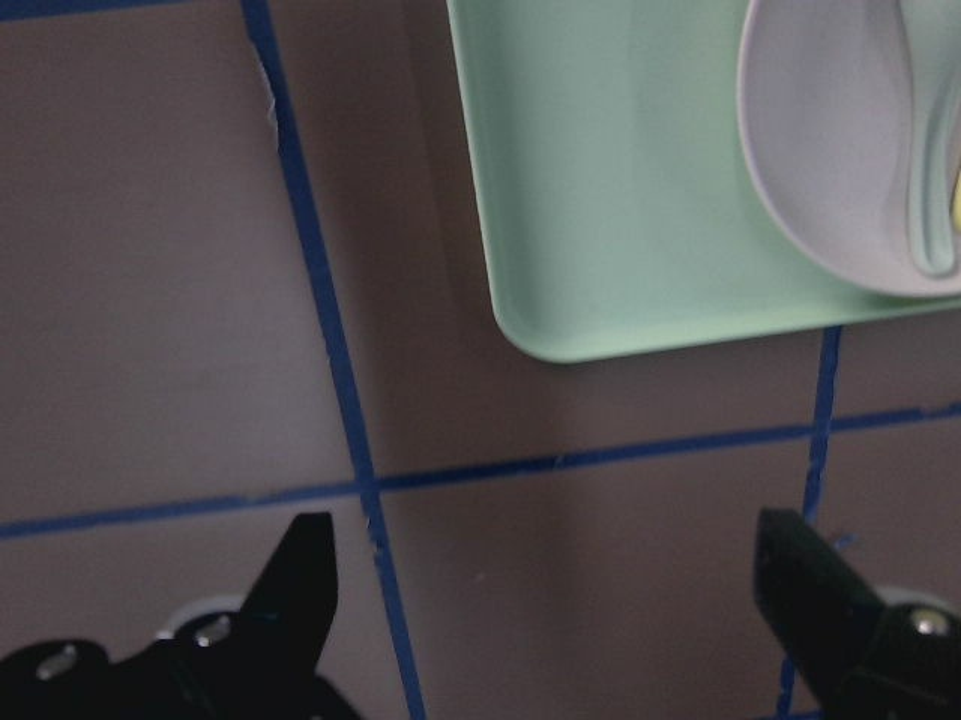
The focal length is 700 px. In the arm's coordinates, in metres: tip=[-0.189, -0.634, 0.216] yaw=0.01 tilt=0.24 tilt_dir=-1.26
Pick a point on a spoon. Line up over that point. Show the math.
Spoon: at (936, 78)
Spot straight below the gripper: (498, 289)
Offset right in the image ≈ 0.180 m
Offset up in the image ≈ 0.081 m
Image right, in the arm's axes = (cos(yaw), sin(yaw)) = (cos(0.01), sin(0.01)) = (1.000, 0.010)
Image up, in the arm's axes = (-sin(yaw), cos(yaw)) = (-0.010, 1.000)
Move = offset right · image right + offset up · image up = 0.180 · (1.000, 0.010) + 0.081 · (-0.010, 1.000) = (0.179, 0.083) m
Target = tip + move = (-0.189, -0.634) + (0.179, 0.083) = (-0.010, -0.551) m
Distance to move = √(0.179² + 0.083²) = 0.197 m
Lined up before moving (within 0.02 m)? 0.197 ≥ 0.02, so no
